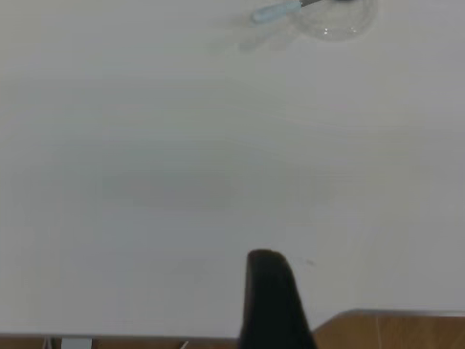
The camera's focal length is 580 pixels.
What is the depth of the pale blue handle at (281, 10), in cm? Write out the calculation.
Real size ≈ 4.9 cm
Opposite edges: (252, 18), (301, 6)
Size in pixels = √((301 − 252)² + (18 − 6)²) = 50 px
Depth = focal length × real size ÷ size in pixels = 580 × 4.9 ÷ 50 = 56.8 cm
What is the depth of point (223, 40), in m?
0.560
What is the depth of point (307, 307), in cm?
45.6
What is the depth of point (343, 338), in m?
1.355
